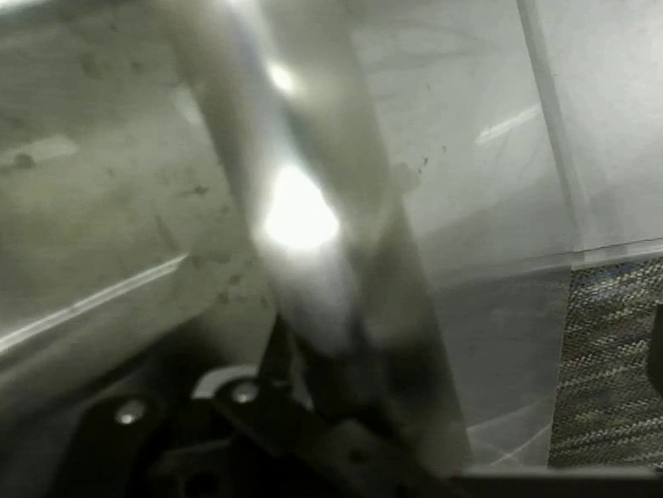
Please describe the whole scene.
A shiny metal bar runs through the middle of the view in front of smooth, grey, reflective surfaces. Dark gripper parts with round fasteners are at the bottom. A patch of dark, textured, woven-looking material is at the lower right.
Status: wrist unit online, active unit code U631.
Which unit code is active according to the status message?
The active unit code is U631.
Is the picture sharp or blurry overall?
It is rather blurry, especially close to the camera.
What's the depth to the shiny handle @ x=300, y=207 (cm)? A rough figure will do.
11 centimeters
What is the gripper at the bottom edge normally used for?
Grasping and holding things
